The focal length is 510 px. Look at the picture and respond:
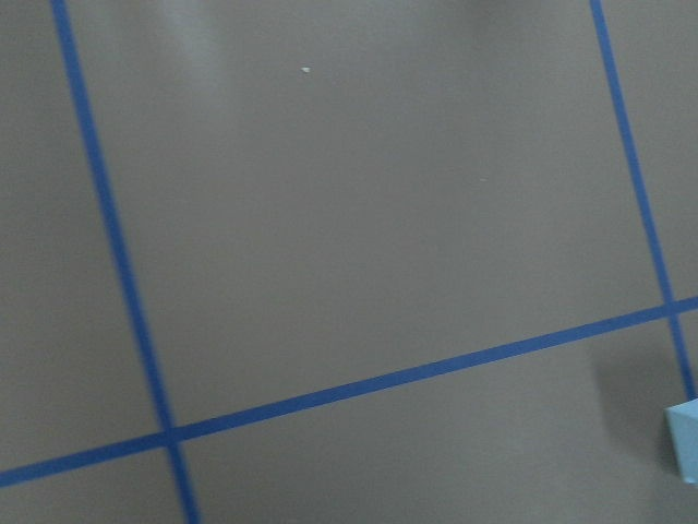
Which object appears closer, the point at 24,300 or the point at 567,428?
the point at 24,300

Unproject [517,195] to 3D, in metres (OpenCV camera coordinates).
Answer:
(0.126, -0.051, 0.379)

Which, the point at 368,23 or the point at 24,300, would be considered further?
the point at 368,23

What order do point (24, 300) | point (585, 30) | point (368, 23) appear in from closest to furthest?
point (24, 300) → point (368, 23) → point (585, 30)

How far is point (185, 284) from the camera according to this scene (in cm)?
34.0

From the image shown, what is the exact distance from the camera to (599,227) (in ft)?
1.276

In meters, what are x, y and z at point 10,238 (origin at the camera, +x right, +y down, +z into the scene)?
(-0.217, -0.016, 0.323)

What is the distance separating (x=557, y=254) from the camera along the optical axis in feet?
1.257

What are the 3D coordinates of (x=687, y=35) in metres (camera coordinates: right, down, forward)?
(0.273, -0.184, 0.404)

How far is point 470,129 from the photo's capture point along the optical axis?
0.374m

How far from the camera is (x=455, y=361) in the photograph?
369 millimetres

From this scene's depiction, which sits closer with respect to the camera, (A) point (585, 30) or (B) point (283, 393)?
(B) point (283, 393)

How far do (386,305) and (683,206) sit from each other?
253 millimetres

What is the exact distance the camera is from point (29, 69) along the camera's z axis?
327 mm

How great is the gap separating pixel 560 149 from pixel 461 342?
0.542 ft

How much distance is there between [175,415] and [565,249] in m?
0.305

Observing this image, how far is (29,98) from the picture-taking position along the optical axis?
1.070ft

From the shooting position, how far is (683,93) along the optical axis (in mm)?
403

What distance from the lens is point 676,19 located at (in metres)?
0.403

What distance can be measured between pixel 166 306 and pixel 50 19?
202 mm

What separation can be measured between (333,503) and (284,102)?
282mm

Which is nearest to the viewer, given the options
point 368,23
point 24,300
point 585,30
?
point 24,300

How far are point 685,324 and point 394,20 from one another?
12.83 inches
